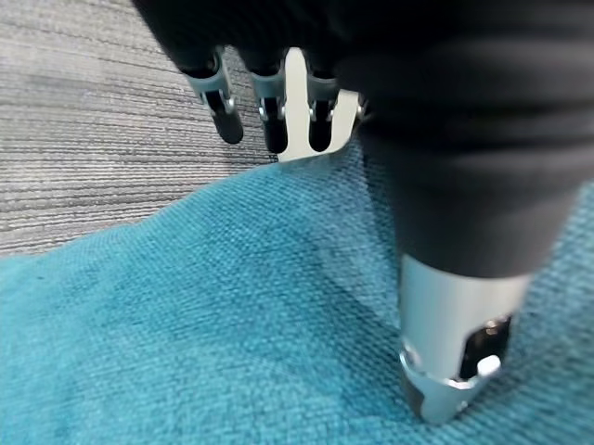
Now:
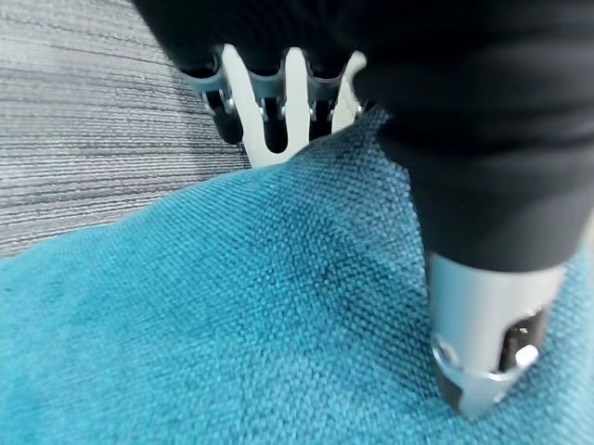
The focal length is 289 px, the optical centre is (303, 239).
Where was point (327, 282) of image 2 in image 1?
moved
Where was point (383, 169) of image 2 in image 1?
hidden
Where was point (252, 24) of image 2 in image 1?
on the gripper
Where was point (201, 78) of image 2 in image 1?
on the gripper
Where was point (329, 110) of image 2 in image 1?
on the gripper
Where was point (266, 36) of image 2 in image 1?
on the gripper
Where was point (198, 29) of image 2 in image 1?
on the gripper
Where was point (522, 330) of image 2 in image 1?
on the gripper
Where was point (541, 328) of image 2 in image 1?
on the gripper
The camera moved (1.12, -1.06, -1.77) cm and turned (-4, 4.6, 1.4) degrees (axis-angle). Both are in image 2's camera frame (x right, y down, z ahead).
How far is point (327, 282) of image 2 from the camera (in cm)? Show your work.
In image 1: it moved, so can't triangulate
Depth ≈ 9.7 cm
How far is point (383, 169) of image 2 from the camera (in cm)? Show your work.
In image 1: hidden, so can't triangulate
Depth ≈ 10.1 cm
